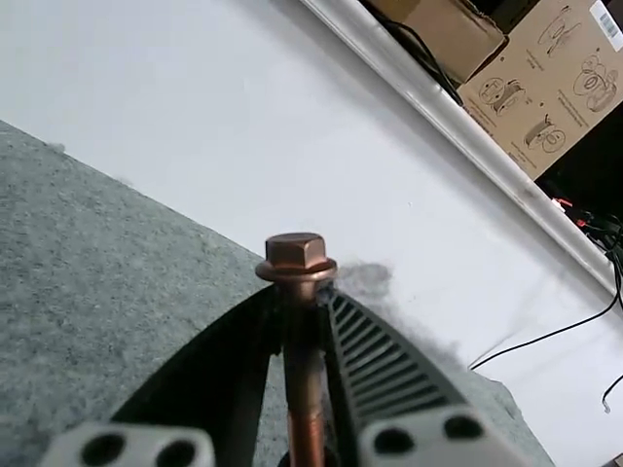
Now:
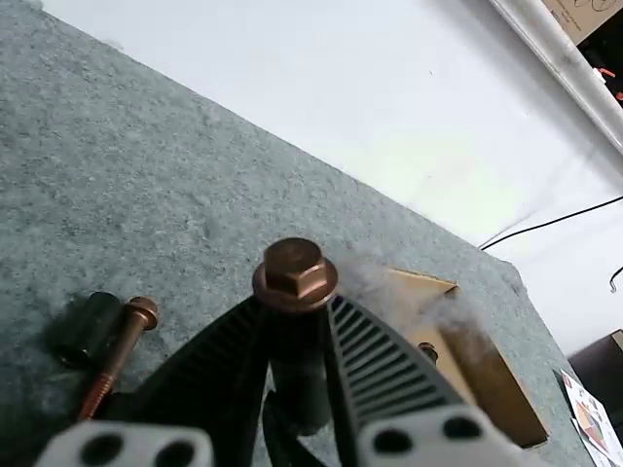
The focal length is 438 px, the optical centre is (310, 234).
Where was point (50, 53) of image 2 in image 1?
[67, 189]
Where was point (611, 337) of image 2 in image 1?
[614, 461]
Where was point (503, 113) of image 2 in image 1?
[477, 238]
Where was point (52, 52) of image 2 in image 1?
[69, 188]
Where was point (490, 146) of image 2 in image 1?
[467, 268]
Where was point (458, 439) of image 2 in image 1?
on the gripper
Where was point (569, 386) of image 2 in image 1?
out of view
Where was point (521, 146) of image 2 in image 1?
[496, 268]
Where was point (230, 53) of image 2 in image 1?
[227, 187]
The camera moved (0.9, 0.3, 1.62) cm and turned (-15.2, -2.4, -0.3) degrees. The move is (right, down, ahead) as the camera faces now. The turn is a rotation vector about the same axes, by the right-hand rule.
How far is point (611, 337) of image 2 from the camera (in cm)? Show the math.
In image 1: (614, 461)
Lens distortion: small
Without the rotation = (614, 461) rotated by (15.2, 2.4, 0.3) degrees = (611, 334)
Shift in y = 334 − 337 = -3 px, too small to triangulate
Depth by eye ≈ 110.3 cm
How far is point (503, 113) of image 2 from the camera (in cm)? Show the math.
In image 1: (477, 238)
Lens distortion: small
Without the rotation = (477, 238) rotated by (15.2, 2.4, 0.3) degrees = (505, 119)
Shift in y = 119 − 113 = 6 px, too small to triangulate
Depth by eye ≈ 52.7 cm
